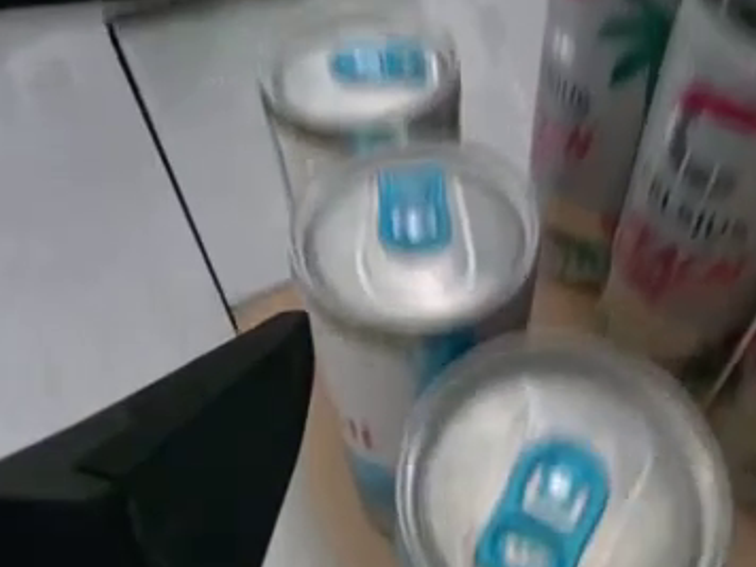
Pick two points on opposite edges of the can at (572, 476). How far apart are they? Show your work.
Physical span ≈ 5.3 cm
Opposite edges: (400, 476), (725, 476)
Span in the image = 725 - 400 = 325 px
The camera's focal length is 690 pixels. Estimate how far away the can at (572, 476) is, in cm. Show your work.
Distance from the camera = focal length × physical span / span in the image = 690 × 5.3 / 325 = 11.3 cm
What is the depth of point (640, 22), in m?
0.195
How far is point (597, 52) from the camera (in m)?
0.209
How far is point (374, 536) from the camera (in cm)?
22.7
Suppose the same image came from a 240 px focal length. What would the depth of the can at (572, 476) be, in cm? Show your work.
Distance from the camera = focal length × physical span / span in the image = 240 × 5.3 / 325 = 3.9 cm
